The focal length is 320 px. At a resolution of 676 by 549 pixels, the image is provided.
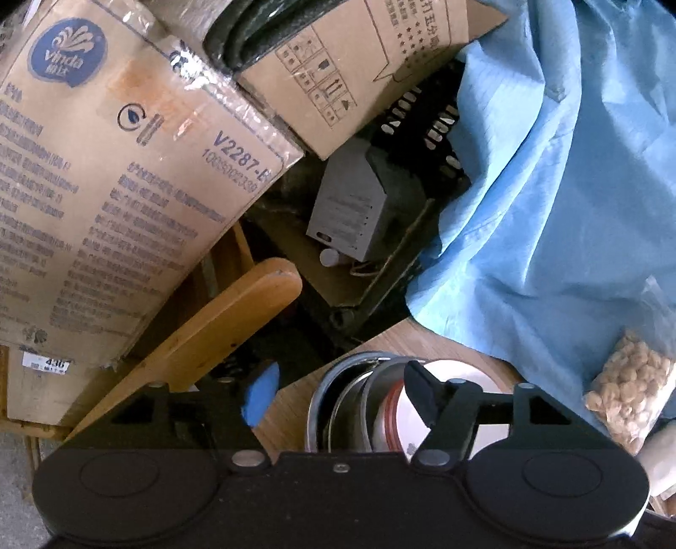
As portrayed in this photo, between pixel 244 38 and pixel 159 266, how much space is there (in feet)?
0.587

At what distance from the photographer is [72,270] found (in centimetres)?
15.7

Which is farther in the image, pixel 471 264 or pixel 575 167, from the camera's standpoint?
pixel 471 264

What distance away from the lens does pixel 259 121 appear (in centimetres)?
17.0

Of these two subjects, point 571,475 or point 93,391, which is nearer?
point 571,475

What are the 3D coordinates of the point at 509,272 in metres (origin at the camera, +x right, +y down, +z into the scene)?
(0.218, -0.023, 0.370)

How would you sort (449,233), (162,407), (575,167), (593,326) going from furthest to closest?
(593,326), (575,167), (449,233), (162,407)

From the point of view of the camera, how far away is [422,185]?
50.9cm

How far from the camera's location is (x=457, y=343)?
38.5 centimetres

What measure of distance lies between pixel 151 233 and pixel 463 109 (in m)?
0.236

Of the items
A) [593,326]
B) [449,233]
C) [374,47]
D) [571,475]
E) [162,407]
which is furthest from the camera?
[593,326]

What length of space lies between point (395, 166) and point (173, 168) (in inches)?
14.43

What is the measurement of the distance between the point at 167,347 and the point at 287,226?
26.5 centimetres

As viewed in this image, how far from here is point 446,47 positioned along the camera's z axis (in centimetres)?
20.4

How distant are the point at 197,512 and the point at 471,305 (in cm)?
41.1

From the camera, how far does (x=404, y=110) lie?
532 mm

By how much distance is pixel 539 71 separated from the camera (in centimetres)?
19.4

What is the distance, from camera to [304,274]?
1.279ft

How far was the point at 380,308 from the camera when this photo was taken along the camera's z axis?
1.124 ft

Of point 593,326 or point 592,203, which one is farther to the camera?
point 593,326

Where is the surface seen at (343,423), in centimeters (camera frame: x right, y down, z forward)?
(0.1, 7.3, 16.4)

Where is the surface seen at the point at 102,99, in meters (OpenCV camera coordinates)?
(-0.121, -0.097, 0.102)

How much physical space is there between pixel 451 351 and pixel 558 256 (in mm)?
193
